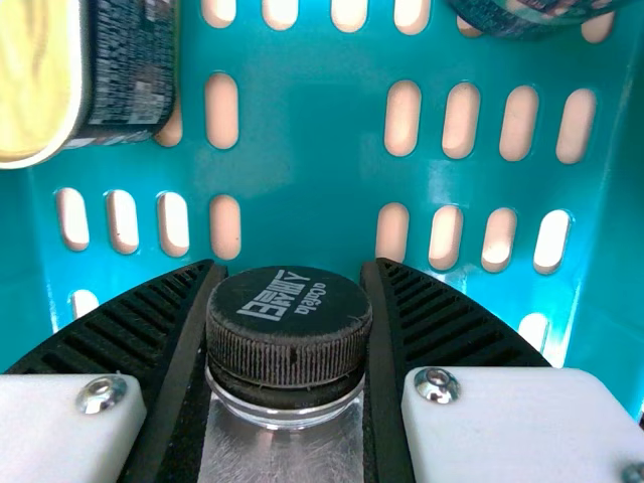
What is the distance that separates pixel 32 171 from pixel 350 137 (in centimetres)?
10.5

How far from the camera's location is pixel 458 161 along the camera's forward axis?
12.4cm

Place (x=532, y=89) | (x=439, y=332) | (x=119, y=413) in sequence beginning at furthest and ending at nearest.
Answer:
(x=532, y=89) → (x=439, y=332) → (x=119, y=413)

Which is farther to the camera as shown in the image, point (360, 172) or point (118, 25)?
point (360, 172)

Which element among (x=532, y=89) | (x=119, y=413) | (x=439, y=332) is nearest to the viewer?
(x=119, y=413)

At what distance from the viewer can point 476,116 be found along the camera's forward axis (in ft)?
0.394

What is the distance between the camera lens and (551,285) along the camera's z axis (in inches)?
5.32

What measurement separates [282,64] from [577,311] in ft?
0.424

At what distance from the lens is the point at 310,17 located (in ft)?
0.372

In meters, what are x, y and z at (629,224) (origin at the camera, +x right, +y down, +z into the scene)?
(0.092, -0.003, 0.117)

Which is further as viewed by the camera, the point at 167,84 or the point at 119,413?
the point at 167,84

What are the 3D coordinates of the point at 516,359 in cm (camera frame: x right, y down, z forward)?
(4.0, 2.6, 8.1)

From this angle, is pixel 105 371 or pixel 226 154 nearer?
pixel 105 371

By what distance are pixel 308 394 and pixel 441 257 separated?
0.071m

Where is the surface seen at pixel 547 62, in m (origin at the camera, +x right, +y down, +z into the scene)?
(0.067, -0.051, 0.115)

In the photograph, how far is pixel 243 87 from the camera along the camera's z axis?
0.119 metres

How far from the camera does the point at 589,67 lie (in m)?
0.115

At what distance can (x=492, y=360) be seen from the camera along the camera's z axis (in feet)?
0.265

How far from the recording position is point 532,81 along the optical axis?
0.383 ft

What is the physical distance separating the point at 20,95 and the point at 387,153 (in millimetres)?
93

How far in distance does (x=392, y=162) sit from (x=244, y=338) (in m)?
0.073

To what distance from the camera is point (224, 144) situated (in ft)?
0.408

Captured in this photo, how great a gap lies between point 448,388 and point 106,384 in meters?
0.059
